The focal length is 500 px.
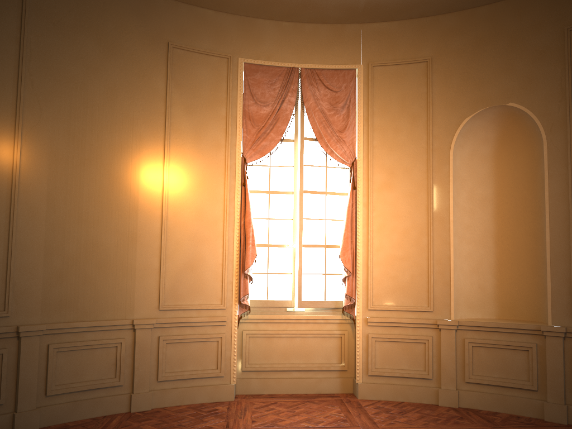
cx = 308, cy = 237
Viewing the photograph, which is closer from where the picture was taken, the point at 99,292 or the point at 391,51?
the point at 99,292

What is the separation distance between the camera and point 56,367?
4.42 m

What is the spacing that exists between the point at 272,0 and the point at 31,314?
154 inches

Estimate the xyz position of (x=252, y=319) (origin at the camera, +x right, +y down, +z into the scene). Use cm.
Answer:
(-64, 93, 562)

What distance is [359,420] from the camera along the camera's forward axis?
4.60m

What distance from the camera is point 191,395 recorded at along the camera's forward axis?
511 centimetres

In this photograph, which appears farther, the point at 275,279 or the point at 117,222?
the point at 275,279

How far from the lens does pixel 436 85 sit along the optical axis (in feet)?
18.0

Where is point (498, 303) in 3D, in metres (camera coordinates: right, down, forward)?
(2.09, 0.73, 5.47)

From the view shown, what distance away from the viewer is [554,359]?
467 centimetres

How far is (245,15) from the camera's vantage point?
18.4 feet

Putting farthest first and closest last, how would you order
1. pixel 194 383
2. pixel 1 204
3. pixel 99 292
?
pixel 194 383 > pixel 99 292 > pixel 1 204

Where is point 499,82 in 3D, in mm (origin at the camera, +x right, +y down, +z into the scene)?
(1997, -1621, 5200)

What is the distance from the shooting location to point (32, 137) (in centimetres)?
434

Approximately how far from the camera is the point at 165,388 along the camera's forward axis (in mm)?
5022

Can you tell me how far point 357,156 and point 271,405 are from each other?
9.39 ft

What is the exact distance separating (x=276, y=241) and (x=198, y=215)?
3.16 feet

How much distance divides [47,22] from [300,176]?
2855mm

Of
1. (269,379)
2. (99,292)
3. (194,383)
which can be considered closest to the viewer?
(99,292)

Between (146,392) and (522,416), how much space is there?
3670 mm

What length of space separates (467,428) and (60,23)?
5.22m

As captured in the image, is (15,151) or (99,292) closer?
(15,151)

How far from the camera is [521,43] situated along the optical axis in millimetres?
5100
